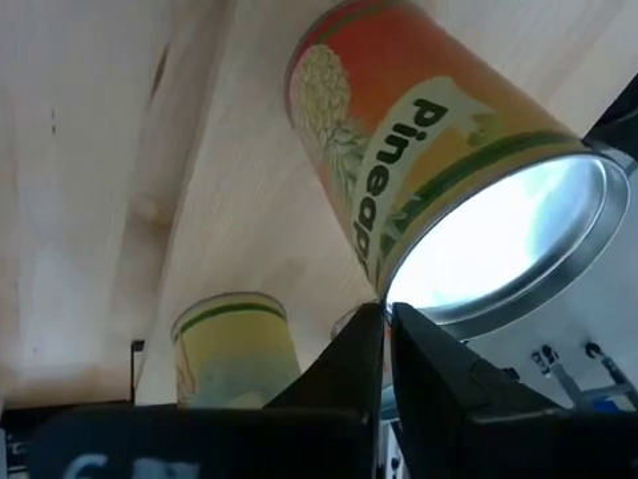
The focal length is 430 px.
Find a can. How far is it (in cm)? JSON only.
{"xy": [437, 204], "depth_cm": 9.3}
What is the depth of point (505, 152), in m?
0.09
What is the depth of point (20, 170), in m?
0.20
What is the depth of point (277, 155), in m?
0.18
